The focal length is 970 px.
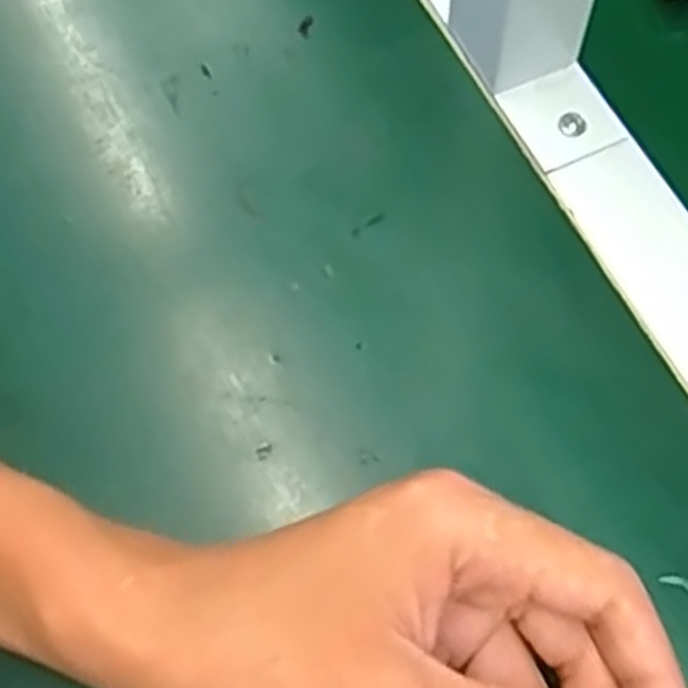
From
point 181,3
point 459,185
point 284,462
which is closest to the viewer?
point 284,462

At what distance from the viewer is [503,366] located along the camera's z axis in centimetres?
33.4

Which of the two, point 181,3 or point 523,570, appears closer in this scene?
point 523,570

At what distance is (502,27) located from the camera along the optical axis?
0.341m

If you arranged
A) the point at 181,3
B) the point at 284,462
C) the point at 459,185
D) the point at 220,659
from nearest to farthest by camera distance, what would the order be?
the point at 220,659 < the point at 284,462 < the point at 459,185 < the point at 181,3

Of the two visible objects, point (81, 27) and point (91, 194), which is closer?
point (91, 194)

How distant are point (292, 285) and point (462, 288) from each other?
0.061 m

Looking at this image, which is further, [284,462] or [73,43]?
[73,43]

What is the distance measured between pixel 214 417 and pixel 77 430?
46 mm

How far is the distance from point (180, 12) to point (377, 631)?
0.891ft

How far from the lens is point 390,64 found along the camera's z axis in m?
0.384

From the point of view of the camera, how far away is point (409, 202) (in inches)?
14.14

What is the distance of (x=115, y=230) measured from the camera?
356 mm

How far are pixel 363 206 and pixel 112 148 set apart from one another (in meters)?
0.100

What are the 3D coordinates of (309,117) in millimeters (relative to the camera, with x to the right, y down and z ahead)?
(-14, -89, 375)

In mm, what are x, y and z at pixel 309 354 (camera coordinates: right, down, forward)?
(-12, 4, 341)

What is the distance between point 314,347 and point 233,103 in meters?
0.111

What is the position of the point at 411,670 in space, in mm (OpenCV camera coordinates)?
(16, 75, 229)

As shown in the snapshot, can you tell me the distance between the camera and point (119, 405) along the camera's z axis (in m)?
0.338

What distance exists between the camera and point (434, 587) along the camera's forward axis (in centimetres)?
23.8

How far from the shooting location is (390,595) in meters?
0.235

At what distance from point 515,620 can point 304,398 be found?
0.358 feet

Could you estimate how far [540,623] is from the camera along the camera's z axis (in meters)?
0.260
